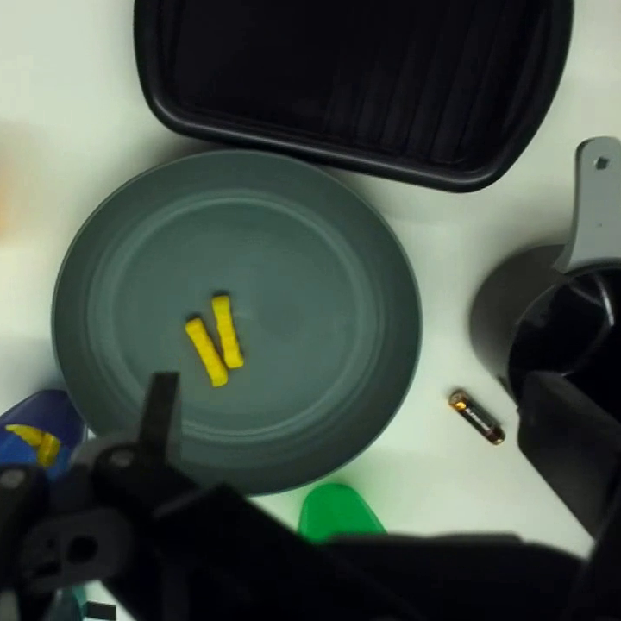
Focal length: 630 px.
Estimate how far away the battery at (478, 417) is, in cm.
47.0
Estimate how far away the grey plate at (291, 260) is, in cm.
42.3
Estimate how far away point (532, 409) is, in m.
0.15
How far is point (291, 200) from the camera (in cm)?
41.7
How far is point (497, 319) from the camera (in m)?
0.40
